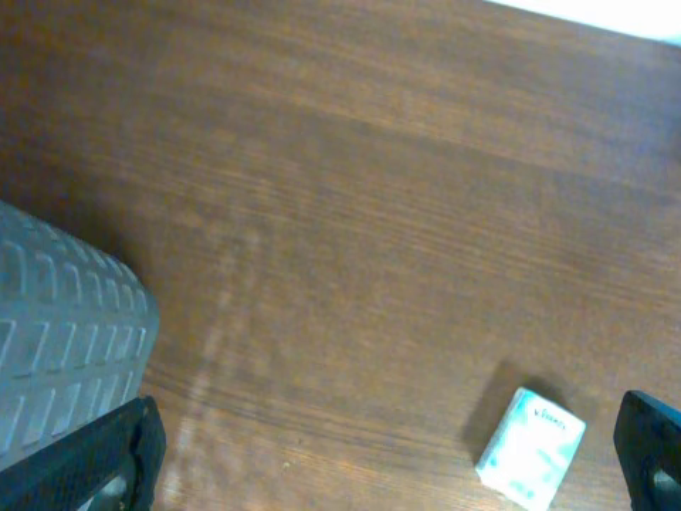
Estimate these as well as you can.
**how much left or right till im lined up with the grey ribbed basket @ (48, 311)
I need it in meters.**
Left: 0.168 m

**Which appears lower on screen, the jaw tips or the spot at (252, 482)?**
The spot at (252, 482)

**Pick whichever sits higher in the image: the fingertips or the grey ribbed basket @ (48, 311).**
The grey ribbed basket @ (48, 311)

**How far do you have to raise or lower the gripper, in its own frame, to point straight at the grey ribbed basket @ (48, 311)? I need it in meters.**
Down: 0.050 m

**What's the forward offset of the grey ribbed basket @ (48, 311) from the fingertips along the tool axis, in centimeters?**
About 11.8 cm

